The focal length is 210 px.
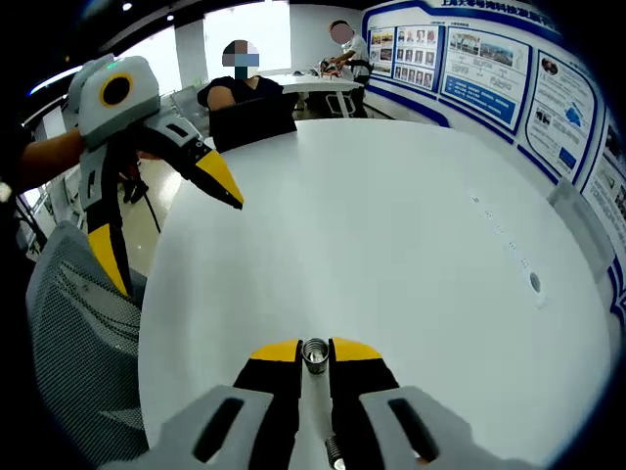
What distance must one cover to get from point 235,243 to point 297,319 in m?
0.13

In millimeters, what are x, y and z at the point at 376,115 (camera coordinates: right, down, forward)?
(1131, -2425, 3282)

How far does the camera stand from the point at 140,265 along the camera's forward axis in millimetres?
1148

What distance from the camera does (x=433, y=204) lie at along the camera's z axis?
0.31m

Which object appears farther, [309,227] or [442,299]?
[309,227]

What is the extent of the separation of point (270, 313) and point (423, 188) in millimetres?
335

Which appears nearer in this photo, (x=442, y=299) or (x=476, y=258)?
(x=442, y=299)

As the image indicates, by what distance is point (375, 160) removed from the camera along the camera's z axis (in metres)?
0.41

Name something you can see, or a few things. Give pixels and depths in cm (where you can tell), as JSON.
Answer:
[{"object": "mesh chair", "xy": [79, 343]}, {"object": "person", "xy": [221, 97], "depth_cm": 72.5}]

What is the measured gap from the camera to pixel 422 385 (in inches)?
5.63

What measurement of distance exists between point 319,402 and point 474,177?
1.870ft

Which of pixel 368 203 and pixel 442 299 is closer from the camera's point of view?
pixel 442 299

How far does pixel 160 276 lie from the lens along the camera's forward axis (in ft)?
0.72

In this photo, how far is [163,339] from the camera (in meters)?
0.17

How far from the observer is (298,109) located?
2992 mm

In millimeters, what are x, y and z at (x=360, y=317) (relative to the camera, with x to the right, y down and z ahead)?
(44, 75, 194)

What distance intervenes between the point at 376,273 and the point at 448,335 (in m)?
0.11

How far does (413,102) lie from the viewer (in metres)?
2.34
